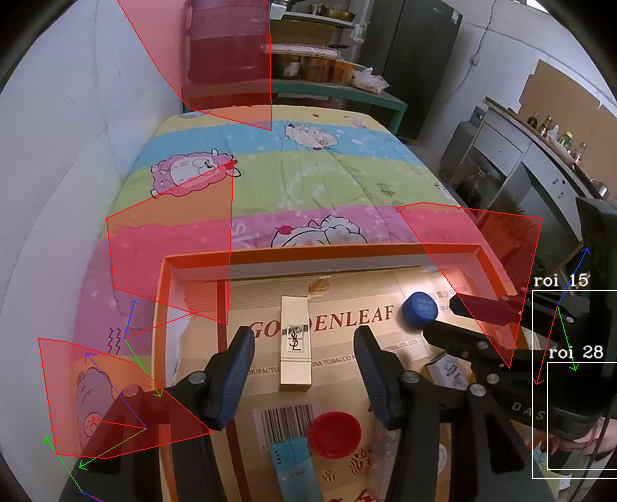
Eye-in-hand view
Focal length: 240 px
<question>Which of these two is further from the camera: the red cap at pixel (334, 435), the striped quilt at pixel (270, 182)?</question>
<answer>Farther: the striped quilt</answer>
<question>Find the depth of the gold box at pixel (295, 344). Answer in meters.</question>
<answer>About 0.134 m from the camera.</answer>
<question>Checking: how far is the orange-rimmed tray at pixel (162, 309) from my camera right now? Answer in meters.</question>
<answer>I'd say 0.127 m.</answer>
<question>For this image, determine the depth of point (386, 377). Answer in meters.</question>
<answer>0.077 m from the camera.</answer>
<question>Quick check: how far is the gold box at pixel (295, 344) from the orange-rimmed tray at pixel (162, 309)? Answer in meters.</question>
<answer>The distance is about 0.085 m.</answer>
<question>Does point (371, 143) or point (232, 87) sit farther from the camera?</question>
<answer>Point (232, 87) is further.</answer>
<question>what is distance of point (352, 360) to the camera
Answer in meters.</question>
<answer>Looks like 0.151 m.</answer>
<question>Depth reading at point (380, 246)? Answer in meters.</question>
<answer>The depth is 0.178 m.</answer>
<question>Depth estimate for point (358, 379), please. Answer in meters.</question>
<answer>That's 0.143 m.</answer>
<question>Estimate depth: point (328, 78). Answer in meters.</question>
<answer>Maybe 0.660 m.</answer>
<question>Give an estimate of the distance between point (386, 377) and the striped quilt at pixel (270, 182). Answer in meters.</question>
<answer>Straight line: 0.237 m.</answer>
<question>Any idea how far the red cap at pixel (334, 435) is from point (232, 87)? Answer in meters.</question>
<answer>Somewhere around 0.828 m.</answer>
